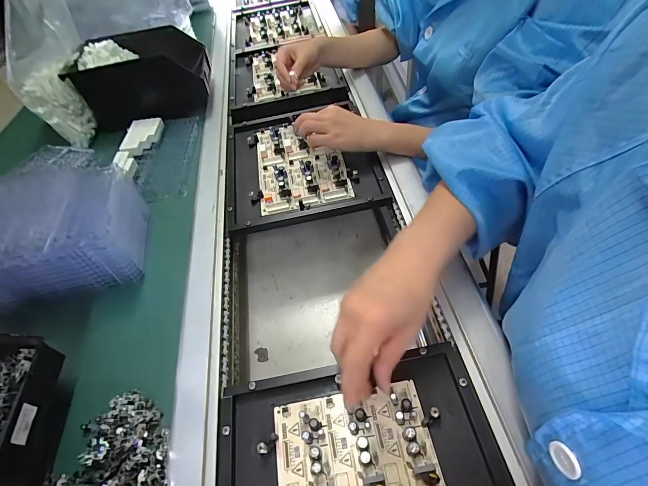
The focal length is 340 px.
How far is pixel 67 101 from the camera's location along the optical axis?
1.956 feet

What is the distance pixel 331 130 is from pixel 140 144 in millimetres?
336

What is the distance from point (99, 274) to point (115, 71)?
387 mm

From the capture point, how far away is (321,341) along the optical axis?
1.576 ft

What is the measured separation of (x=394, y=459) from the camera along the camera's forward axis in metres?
0.29

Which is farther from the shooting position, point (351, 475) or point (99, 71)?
point (99, 71)

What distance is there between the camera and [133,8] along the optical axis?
66.8cm

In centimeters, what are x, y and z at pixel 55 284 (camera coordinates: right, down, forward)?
(-31.4, 4.9, 40.3)

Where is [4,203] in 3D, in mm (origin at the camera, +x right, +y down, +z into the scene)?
(-331, -40, 359)

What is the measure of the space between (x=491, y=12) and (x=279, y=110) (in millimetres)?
360

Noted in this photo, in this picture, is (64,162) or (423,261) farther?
(64,162)

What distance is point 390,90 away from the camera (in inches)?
70.52

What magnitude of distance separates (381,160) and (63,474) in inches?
19.95

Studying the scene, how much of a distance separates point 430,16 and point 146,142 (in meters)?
0.52

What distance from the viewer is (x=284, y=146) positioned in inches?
22.31

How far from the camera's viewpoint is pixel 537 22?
1.385 feet

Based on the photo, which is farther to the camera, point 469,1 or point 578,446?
point 469,1

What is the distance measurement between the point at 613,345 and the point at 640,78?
0.541ft

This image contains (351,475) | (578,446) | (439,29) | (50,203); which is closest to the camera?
(578,446)

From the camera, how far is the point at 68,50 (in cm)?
61.2

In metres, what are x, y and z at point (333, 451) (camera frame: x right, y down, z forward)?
(0.008, 0.185, 0.303)

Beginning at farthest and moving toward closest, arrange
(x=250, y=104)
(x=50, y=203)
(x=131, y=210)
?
(x=250, y=104)
(x=131, y=210)
(x=50, y=203)

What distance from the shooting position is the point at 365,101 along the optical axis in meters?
0.74
